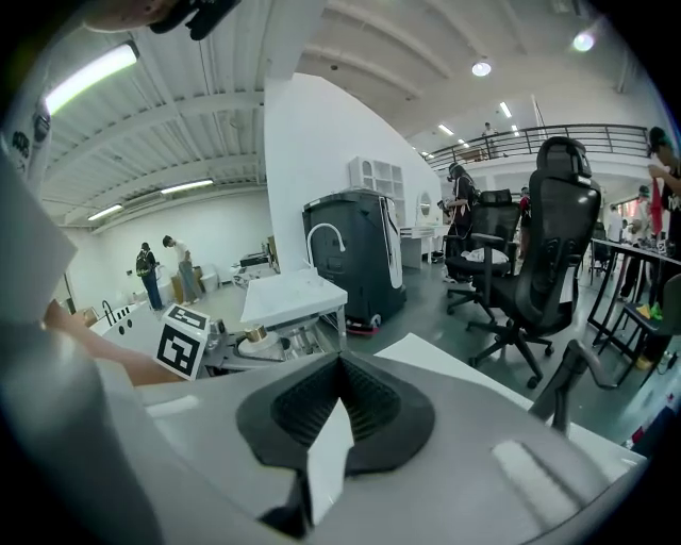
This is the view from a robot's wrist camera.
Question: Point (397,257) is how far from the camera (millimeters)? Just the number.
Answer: 1314

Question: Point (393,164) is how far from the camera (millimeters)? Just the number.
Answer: 2443

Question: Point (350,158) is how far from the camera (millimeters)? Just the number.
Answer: 2155

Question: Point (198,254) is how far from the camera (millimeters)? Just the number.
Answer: 3276

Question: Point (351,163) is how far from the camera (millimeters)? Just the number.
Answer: 2185

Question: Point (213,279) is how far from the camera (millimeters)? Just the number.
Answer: 3444

